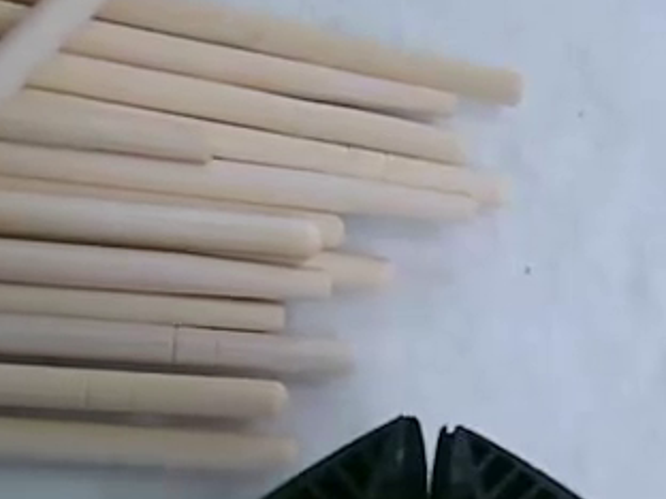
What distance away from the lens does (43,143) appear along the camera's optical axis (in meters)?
0.143

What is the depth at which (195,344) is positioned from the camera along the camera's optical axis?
14.1 cm

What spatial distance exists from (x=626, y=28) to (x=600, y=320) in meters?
0.053

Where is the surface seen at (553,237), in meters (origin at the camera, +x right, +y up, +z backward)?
(0.037, 0.002, -0.161)

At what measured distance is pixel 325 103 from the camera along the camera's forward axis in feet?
0.513

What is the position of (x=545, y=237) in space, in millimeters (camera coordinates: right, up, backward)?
(36, 2, -161)

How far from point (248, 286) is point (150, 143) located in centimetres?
2.4

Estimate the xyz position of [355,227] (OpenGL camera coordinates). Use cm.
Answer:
(0.4, 0.4, -15.6)

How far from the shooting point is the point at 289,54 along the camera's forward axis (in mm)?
154

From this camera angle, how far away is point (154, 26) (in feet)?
0.492

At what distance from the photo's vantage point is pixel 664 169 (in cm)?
16.7

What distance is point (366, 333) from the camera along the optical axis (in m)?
0.153

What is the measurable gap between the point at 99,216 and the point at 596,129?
8.3 centimetres

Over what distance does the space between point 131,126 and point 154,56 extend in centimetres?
1.2

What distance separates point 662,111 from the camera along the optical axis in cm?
16.9

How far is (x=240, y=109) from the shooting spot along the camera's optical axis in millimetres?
150

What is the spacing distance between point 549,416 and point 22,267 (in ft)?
0.271

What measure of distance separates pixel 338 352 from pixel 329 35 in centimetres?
5.0
